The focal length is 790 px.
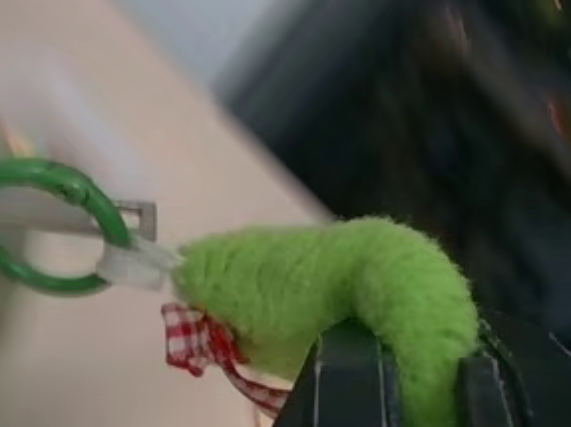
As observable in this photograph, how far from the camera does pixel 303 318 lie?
0.325 ft

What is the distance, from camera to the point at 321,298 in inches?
3.80

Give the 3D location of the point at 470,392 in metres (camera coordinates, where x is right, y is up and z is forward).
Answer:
(0.017, -0.017, 0.072)

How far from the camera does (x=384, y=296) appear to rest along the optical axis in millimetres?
87

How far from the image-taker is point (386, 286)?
0.290 feet

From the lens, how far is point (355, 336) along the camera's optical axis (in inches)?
3.26

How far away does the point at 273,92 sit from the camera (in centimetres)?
79.9

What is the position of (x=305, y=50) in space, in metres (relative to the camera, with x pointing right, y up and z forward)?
(0.021, 0.159, 0.780)

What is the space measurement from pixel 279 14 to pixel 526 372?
73.3 cm

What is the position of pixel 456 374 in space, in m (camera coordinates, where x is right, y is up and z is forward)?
(0.017, -0.016, 0.077)

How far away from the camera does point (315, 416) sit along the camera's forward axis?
0.070 meters

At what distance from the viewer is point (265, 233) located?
0.371ft

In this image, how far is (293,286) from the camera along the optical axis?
0.100 m
